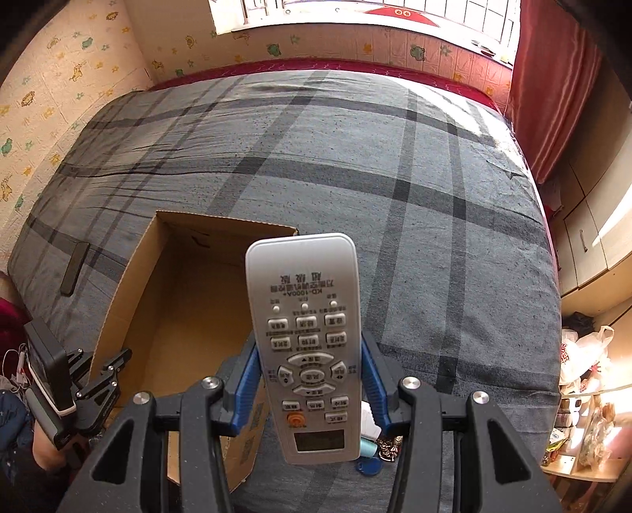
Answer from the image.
Guess how far the box at pixel (130, 284) is from the lens. Give it in mm. Just the number. -> 257
Check the photo: how much farther is point (468, 382) than the light grey remote control at pixel (308, 316) in mm? Just the number. -> 161
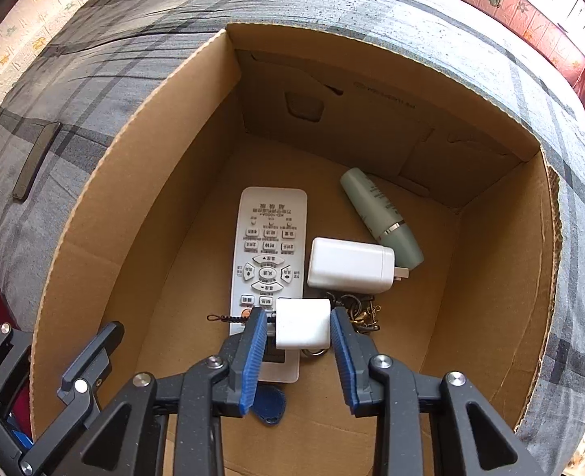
Guess how far point (357, 77) is from the lens. Give it in mm. Just the number. -> 124
